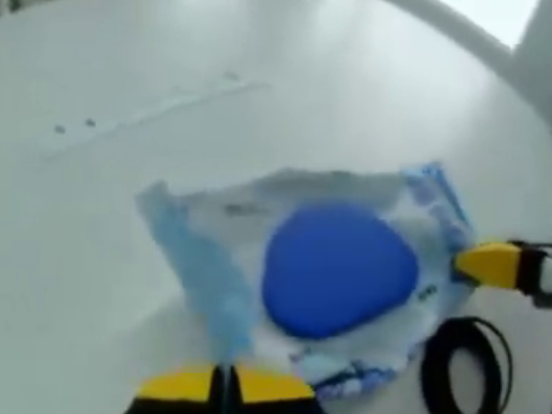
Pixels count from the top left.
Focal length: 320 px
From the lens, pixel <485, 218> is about 380 mm away.
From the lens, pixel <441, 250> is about 204 mm away.
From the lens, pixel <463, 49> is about 1390 mm away.
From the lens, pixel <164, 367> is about 169 mm away.
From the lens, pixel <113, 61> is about 361 mm away.
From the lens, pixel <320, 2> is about 890 mm away.
